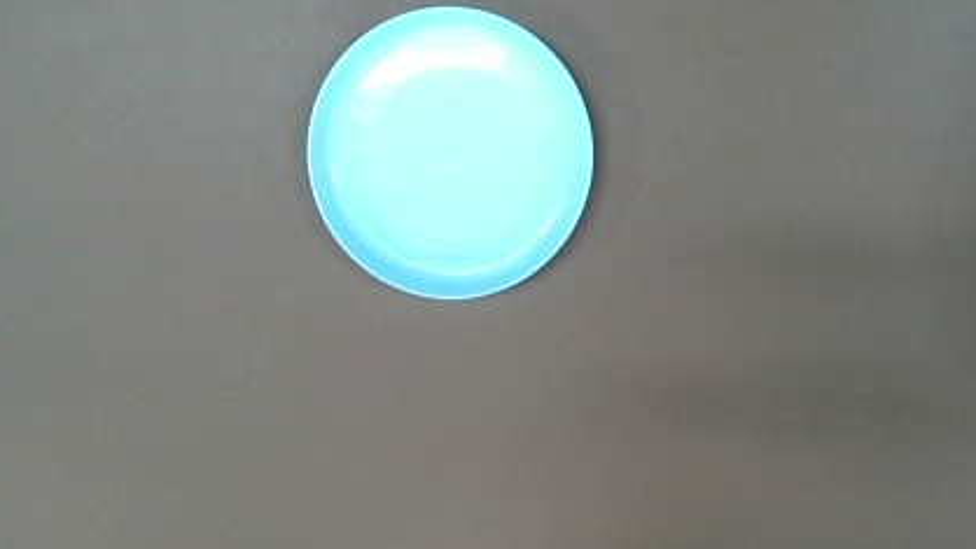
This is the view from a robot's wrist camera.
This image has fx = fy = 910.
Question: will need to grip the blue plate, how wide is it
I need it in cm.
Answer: 18.3

